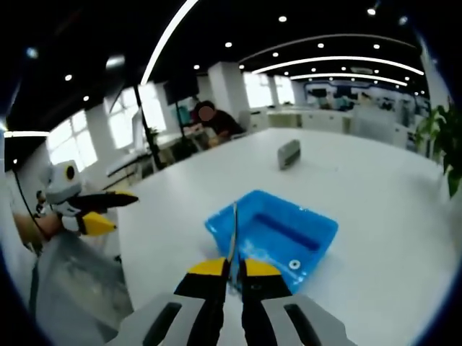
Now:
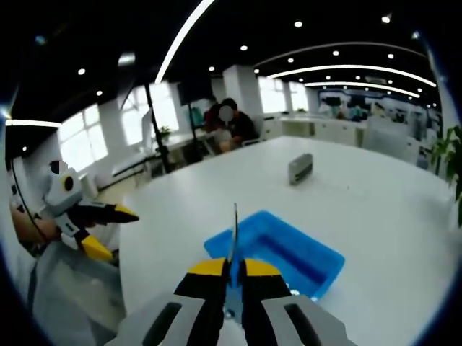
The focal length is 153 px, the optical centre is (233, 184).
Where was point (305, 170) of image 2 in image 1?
[294, 155]
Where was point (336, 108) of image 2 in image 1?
[322, 99]
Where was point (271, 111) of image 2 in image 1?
[258, 105]
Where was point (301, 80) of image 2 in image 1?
[286, 73]
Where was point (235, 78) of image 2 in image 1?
[220, 75]
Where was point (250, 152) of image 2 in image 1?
[239, 144]
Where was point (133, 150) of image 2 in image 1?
[123, 152]
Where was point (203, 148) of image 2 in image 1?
[191, 145]
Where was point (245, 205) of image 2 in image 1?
[238, 191]
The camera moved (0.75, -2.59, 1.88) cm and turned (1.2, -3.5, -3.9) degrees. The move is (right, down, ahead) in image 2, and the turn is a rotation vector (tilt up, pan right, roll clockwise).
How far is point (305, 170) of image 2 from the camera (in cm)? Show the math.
Same point in image 1: (294, 155)
Lens distortion: too large to triangulate
Depth by eye: about 43.6 cm
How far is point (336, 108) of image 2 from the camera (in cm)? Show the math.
Same point in image 1: (322, 99)
Lens distortion: too large to triangulate
Depth by eye: about 359.6 cm
